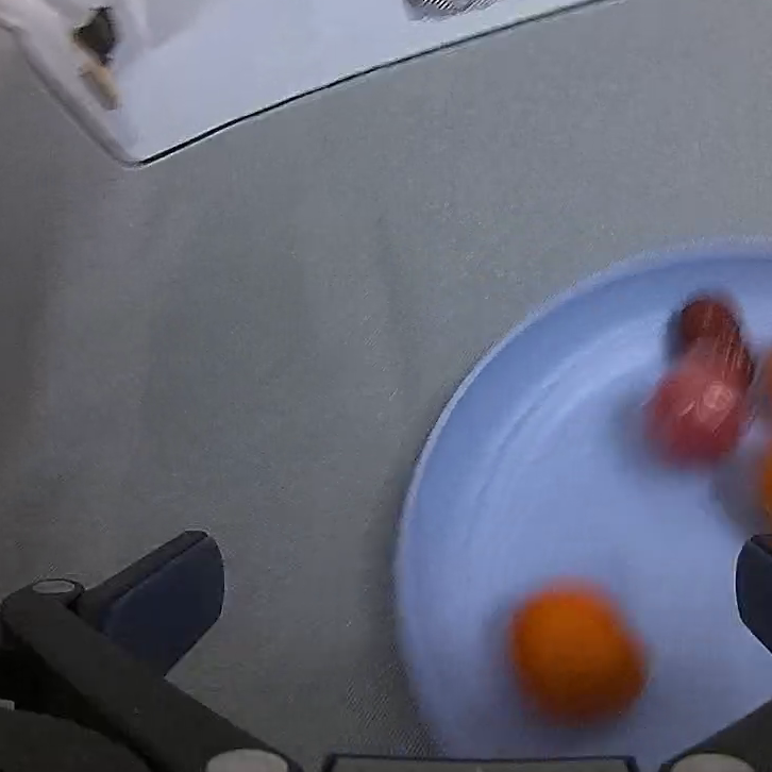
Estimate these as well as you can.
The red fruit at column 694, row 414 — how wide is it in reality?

~1.2 inches.

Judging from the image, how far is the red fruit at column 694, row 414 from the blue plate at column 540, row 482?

~2.0 inches.

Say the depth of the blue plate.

~9.1 inches.

